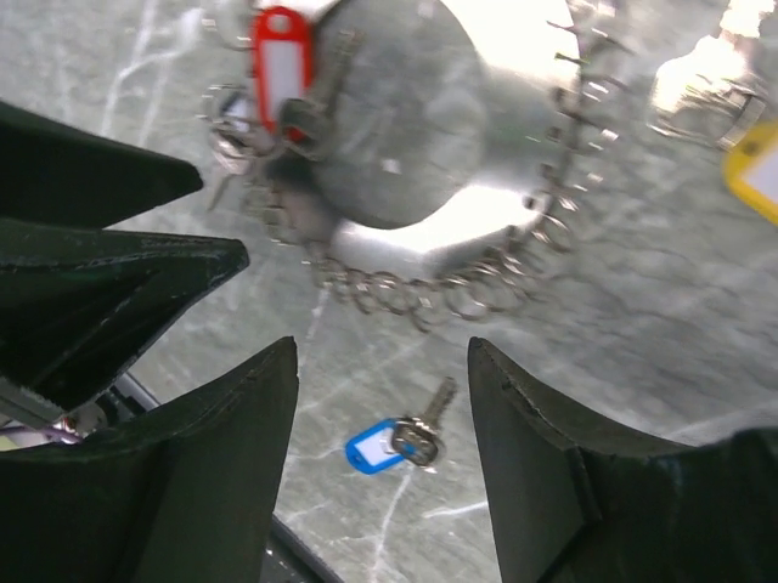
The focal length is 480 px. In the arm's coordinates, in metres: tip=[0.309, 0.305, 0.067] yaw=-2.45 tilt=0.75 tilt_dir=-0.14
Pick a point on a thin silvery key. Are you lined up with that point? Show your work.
Thin silvery key: pixel (306, 122)
Spot straight below the gripper: (456, 296)
Error right in the picture ~ -0.065 m
Error up in the picture ~ 0.066 m
Picture right, in the arm's axes = (cos(yaw), sin(yaw)) = (cos(-2.45), sin(-2.45)) = (-0.770, -0.638)
Picture up, in the arm's axes = (-sin(yaw), cos(yaw)) = (0.638, -0.770)
Move = error right * picture right + error up * picture up = -0.065 * (-0.770, -0.638) + 0.066 * (0.638, -0.770) = (0.092, -0.009) m
New position = tip + move = (0.309, 0.305) + (0.092, -0.009) = (0.401, 0.296) m
Distance to move = sqrt(0.092**2 + (-0.009)**2) = 0.092 m
Lined up (within 0.02 m)? 0.092 >= 0.02, so no
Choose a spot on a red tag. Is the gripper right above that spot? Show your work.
Red tag: pixel (282, 51)
Spot straight below the gripper: (456, 296)
Error right in the picture ~ -0.070 m
Error up in the picture ~ 0.092 m
Picture right, in the arm's axes = (cos(yaw), sin(yaw)) = (cos(-2.45), sin(-2.45)) = (-0.770, -0.638)
Picture up, in the arm's axes = (-sin(yaw), cos(yaw)) = (0.638, -0.770)
Move = error right * picture right + error up * picture up = -0.070 * (-0.770, -0.638) + 0.092 * (0.638, -0.770) = (0.113, -0.026) m
New position = tip + move = (0.309, 0.305) + (0.113, -0.026) = (0.422, 0.279) m
Distance to move = sqrt(0.113**2 + (-0.026)**2) = 0.116 m
Lined up (within 0.02 m)? 0.116 >= 0.02, so no
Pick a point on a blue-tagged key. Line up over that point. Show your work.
Blue-tagged key: pixel (371, 454)
Spot straight below the gripper: (456, 296)
Error right in the picture ~ -0.044 m
Error up in the picture ~ -0.095 m
Picture right, in the arm's axes = (cos(yaw), sin(yaw)) = (cos(-2.45), sin(-2.45)) = (-0.770, -0.638)
Picture up, in the arm's axes = (-sin(yaw), cos(yaw)) = (0.638, -0.770)
Move = error right * picture right + error up * picture up = -0.044 * (-0.770, -0.638) + (-0.095) * (0.638, -0.770) = (-0.027, 0.101) m
New position = tip + move = (0.309, 0.305) + (-0.027, 0.101) = (0.282, 0.406) m
Distance to move = sqrt((-0.027)**2 + 0.101**2) = 0.105 m
Lined up already (within 0.02 m)? 0.105 >= 0.02, so no
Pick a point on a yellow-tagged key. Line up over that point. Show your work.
Yellow-tagged key: pixel (751, 160)
Spot straight below the gripper: (456, 296)
Error right in the picture ~ 0.086 m
Error up in the picture ~ 0.057 m
Picture right, in the arm's axes = (cos(yaw), sin(yaw)) = (cos(-2.45), sin(-2.45)) = (-0.770, -0.638)
Picture up, in the arm's axes = (-sin(yaw), cos(yaw)) = (0.638, -0.770)
Move = error right * picture right + error up * picture up = 0.086 * (-0.770, -0.638) + 0.057 * (0.638, -0.770) = (-0.030, -0.099) m
New position = tip + move = (0.309, 0.305) + (-0.030, -0.099) = (0.279, 0.206) m
Distance to move = sqrt((-0.030)**2 + (-0.099)**2) = 0.103 m
Lined up already (within 0.02 m)? 0.103 >= 0.02, so no
